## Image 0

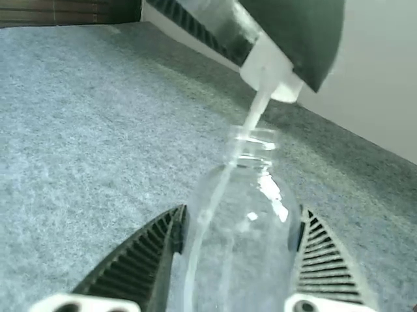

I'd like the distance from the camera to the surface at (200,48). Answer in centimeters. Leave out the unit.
61.4
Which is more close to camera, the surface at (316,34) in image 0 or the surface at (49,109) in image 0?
surface at (316,34) in image 0
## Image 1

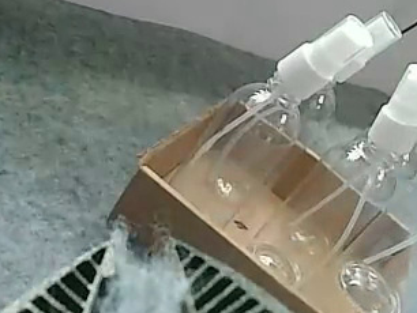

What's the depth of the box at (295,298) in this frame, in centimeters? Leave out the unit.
29.6
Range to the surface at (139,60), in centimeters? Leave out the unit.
49.8
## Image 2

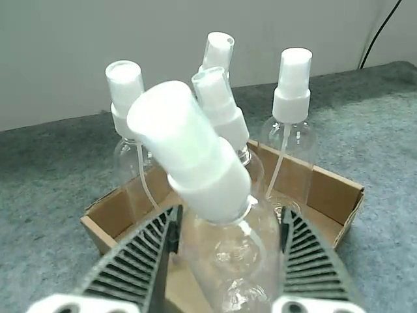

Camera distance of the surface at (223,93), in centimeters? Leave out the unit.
15.2
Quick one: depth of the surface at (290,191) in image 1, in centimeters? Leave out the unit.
43.8
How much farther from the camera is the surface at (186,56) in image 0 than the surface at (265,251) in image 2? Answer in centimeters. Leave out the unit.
47.6
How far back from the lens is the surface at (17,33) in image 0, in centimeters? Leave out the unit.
52.3
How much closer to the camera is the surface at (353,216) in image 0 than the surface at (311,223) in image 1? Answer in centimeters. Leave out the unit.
12.3
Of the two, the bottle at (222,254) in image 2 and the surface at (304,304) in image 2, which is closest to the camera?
surface at (304,304) in image 2
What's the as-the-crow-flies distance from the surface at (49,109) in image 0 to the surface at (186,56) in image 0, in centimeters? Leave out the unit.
30.3
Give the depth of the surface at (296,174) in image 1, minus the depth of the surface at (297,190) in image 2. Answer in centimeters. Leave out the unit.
20.4
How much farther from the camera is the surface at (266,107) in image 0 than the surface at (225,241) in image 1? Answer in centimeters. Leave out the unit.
17.0
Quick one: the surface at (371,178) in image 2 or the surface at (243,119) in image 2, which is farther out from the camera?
surface at (371,178) in image 2
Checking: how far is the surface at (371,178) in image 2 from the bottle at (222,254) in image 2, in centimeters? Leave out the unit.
23.5
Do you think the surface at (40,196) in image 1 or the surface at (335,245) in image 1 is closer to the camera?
surface at (40,196) in image 1
